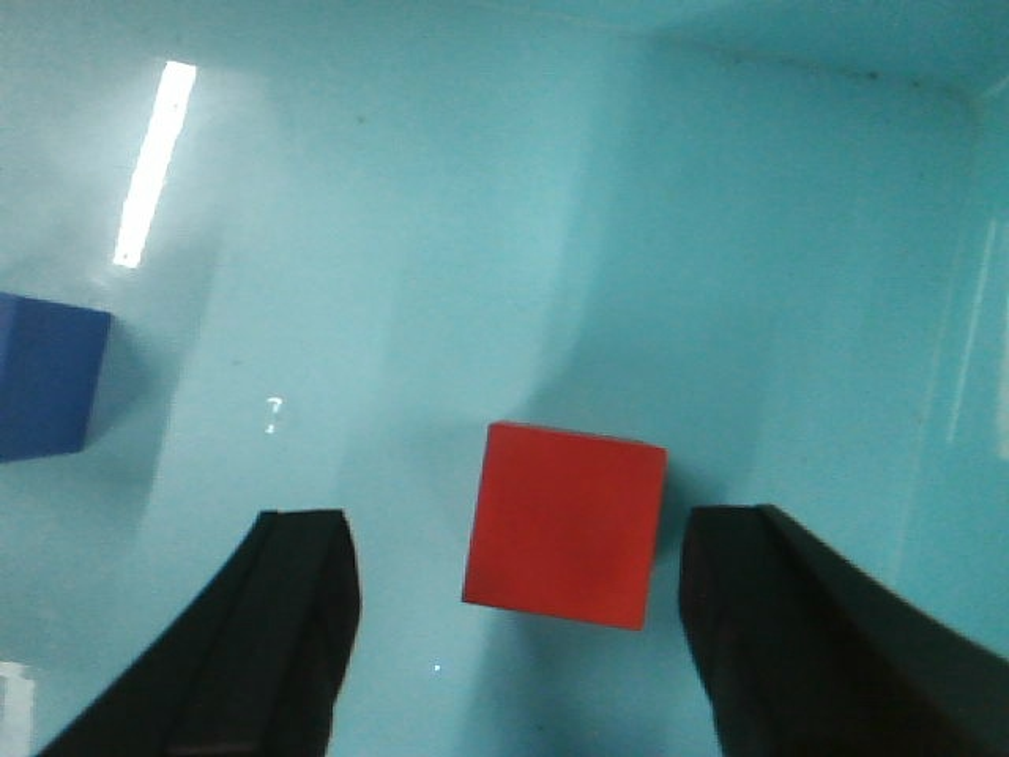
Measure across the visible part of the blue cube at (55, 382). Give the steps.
True size: about 3.6 cm
Edge pixels: (55, 303), (55, 454)
Apparent size = 454 - 303 = 151 px
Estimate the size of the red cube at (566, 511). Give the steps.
True size: about 3.7 cm
Edge pixels: (551, 616), (579, 432)
Apparent size = sqrt((579 - 551)^2 + (616 - 432)^2) = 186 px
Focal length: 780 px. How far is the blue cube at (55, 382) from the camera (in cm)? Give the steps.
Depth = focal length * true size / apparent size = 780 * 3.6 / 151 = 18.6 cm
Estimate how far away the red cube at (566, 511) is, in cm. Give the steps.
Depth = focal length * true size / apparent size = 780 * 3.7 / 186 = 15.5 cm
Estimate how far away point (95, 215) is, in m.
0.20
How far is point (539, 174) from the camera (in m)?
0.20
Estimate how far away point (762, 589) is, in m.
0.09
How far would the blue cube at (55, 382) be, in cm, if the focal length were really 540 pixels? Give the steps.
Depth = focal length * true size / apparent size = 540 * 3.6 / 151 = 12.9 cm
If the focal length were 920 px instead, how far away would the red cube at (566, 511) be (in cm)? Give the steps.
Depth = focal length * true size / apparent size = 920 * 3.7 / 186 = 18.3 cm
